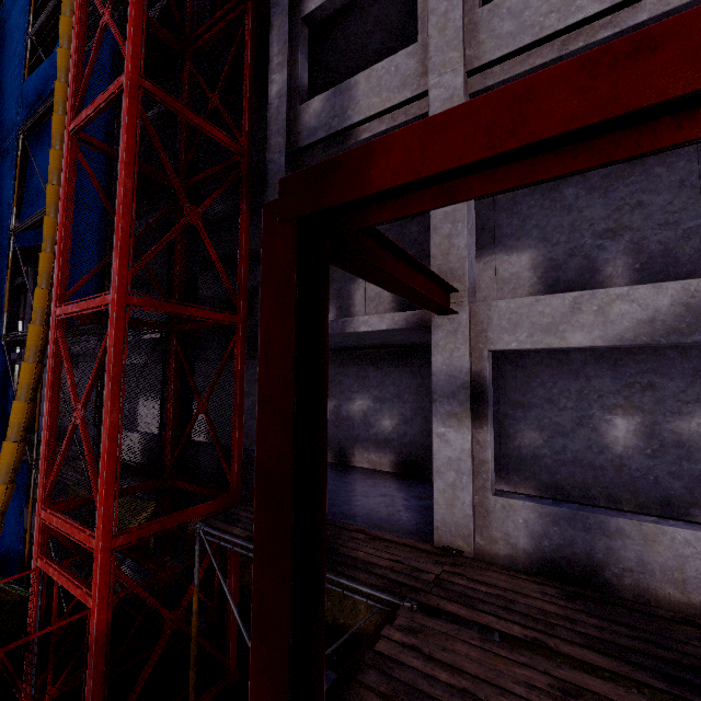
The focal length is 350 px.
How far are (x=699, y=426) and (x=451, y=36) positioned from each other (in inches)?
343

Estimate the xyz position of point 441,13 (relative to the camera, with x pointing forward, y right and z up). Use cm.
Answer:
(614, 160, 590)

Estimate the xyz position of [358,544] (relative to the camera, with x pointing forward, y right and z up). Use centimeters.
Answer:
(529, 12, -294)

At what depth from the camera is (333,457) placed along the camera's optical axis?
459 inches

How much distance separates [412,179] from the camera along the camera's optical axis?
1.90 metres

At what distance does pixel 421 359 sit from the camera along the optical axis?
10.3m

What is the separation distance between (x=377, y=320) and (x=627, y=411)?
19.3ft

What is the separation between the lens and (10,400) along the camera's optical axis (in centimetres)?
1245

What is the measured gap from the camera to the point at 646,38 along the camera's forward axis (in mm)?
1385

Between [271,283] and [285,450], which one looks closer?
[285,450]

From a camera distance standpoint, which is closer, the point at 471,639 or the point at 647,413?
the point at 471,639

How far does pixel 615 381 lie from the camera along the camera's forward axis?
778 cm

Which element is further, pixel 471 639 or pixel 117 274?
pixel 117 274

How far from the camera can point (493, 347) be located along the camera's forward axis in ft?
17.8

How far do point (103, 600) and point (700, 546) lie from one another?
8237 millimetres

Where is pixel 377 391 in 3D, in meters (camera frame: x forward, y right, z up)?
(10.96, 0.84, -1.28)

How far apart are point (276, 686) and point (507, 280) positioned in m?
9.19

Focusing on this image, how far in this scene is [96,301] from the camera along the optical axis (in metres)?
6.21

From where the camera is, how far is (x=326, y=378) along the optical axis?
2553 millimetres

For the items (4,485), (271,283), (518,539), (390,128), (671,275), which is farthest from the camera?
(4,485)

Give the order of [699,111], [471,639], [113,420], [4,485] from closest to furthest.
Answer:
[699,111] < [471,639] < [113,420] < [4,485]

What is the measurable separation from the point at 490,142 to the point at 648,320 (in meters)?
4.21

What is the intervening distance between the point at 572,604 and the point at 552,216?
26.8 ft
